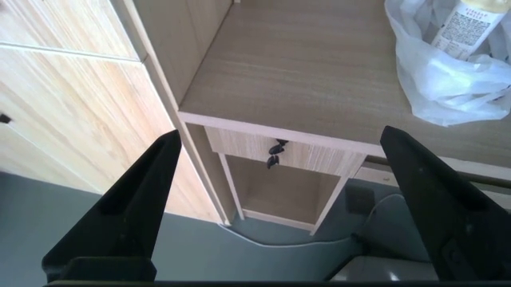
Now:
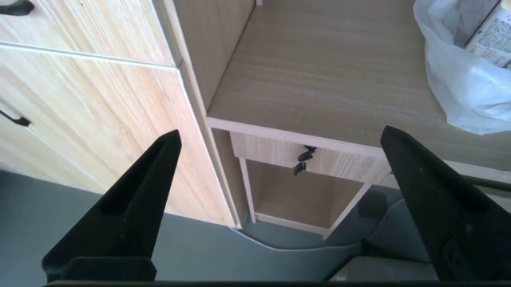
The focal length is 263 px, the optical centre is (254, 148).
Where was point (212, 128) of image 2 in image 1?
[187, 123]
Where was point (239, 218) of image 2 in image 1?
[227, 214]
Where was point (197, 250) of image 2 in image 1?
[186, 247]
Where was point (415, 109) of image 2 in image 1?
[383, 102]
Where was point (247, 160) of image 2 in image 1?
[227, 155]
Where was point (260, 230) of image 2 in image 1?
[249, 227]
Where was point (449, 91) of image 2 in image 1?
[414, 83]
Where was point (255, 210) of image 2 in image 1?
[242, 207]
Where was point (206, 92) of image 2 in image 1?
[177, 86]
